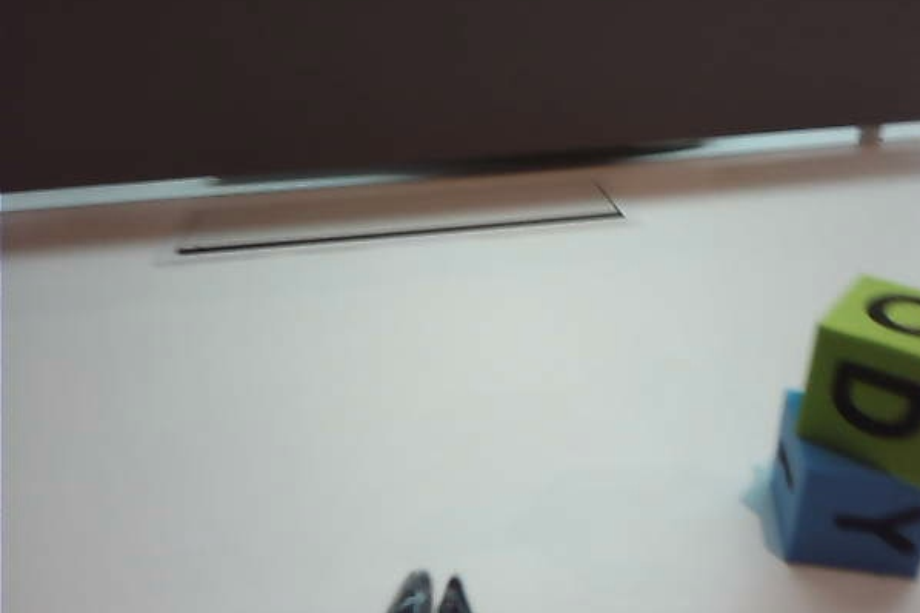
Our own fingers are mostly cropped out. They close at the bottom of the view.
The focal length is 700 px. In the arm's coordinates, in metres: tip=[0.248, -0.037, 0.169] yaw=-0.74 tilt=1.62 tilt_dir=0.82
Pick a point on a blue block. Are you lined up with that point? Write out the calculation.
Blue block: pixel (846, 515)
Where the gripper would land if lowered straight down: below the image
Error right in the image ≈ 0.133 m
Error up in the image ≈ 0.143 m
Image right, in the arm's axes = (cos(yaw), sin(yaw)) = (cos(-0.74), sin(-0.74)) = (0.738, -0.674)
Image up, in the arm's axes = (-sin(yaw), cos(yaw)) = (0.674, 0.738)
Move = error right × image right + error up × image up = 0.133 × (0.738, -0.674) + 0.143 × (0.674, 0.738) = (0.195, 0.016) m
Goal = tip + move = (0.248, -0.037) + (0.195, 0.016) = (0.443, -0.021) m
Distance to move = √(0.195² + 0.016²) = 0.196 m
Lined up (within 0.02 m)? 0.196 ≥ 0.02, so no
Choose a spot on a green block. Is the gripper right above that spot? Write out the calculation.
Green block: pixel (897, 364)
Where the gripper would land if lowered straight down: below the image
Error right in the image ≈ 0.139 m
Error up in the image ≈ 0.142 m
Image right, in the arm's axes = (cos(yaw), sin(yaw)) = (cos(-0.74), sin(-0.74)) = (0.738, -0.674)
Image up, in the arm's axes = (-sin(yaw), cos(yaw)) = (0.674, 0.738)
Move = error right × image right + error up × image up = 0.139 × (0.738, -0.674) + 0.142 × (0.674, 0.738) = (0.198, 0.011) m
Goal = tip + move = (0.248, -0.037) + (0.198, 0.011) = (0.446, -0.026) m
Distance to move = √(0.198² + 0.011²) = 0.198 m
Lined up (within 0.02 m)? 0.198 ≥ 0.02, so no
